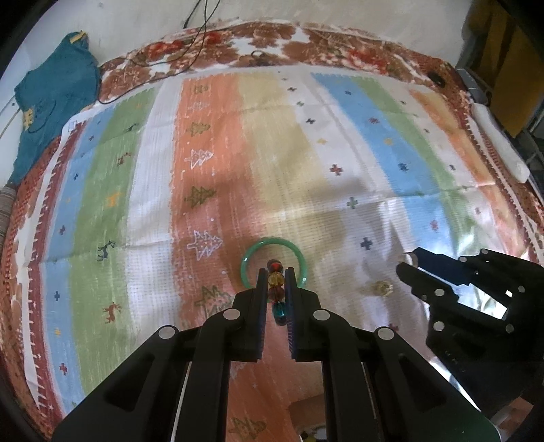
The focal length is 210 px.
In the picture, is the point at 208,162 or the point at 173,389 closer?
the point at 173,389

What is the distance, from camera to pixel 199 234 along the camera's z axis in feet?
0.768

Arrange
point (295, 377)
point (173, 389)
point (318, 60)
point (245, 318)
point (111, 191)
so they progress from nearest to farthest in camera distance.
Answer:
1. point (173, 389)
2. point (245, 318)
3. point (295, 377)
4. point (111, 191)
5. point (318, 60)

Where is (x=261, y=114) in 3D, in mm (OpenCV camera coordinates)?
(-24, -190, 327)

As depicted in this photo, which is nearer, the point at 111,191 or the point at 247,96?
the point at 111,191

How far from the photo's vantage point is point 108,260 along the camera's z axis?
0.662 feet

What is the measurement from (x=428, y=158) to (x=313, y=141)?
255mm

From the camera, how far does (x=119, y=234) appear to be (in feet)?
0.716

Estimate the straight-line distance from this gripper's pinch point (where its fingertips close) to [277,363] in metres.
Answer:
0.120

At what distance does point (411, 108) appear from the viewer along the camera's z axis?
0.419 metres

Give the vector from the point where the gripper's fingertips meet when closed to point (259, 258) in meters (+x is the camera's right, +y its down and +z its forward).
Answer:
(-0.018, 0.003, 0.098)

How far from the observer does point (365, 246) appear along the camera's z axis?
23.9cm

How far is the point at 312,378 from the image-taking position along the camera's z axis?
0.175 meters

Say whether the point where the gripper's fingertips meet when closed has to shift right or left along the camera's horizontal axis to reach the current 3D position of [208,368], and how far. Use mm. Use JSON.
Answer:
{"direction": "left", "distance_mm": 19}

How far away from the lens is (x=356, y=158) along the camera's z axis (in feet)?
0.975

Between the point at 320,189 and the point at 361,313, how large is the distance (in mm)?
163

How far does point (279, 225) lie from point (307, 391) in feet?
0.640

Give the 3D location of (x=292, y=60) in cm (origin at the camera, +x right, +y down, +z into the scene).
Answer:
(4.7, -46.3, 45.6)

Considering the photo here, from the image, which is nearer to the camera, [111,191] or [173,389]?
[173,389]

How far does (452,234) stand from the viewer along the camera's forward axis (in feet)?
0.850

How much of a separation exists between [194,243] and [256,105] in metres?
0.271

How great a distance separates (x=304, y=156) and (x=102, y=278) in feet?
1.069

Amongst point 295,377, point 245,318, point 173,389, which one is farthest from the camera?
point 295,377

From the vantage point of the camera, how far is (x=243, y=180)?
268mm

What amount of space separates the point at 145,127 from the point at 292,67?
390 mm

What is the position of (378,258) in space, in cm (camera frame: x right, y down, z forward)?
(12.7, 4.3, 23.4)

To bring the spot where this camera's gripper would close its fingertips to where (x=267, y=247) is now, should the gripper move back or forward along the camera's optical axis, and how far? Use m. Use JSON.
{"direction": "forward", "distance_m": 0.104}
